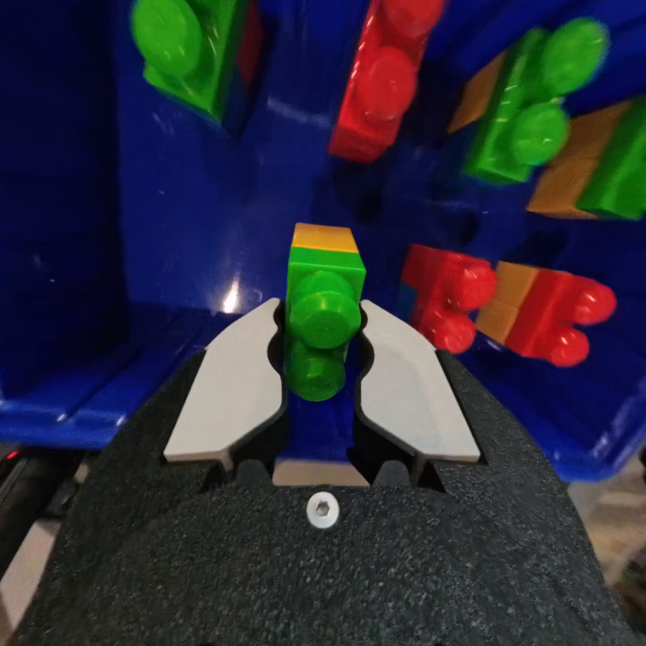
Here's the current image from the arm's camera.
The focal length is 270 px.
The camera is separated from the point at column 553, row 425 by 8.8in.
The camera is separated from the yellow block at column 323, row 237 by 5.5in.
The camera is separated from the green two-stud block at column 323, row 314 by 3.8in.
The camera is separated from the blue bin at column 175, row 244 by 8.2in.
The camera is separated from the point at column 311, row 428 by 7.1in.
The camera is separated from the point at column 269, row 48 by 6.7in.
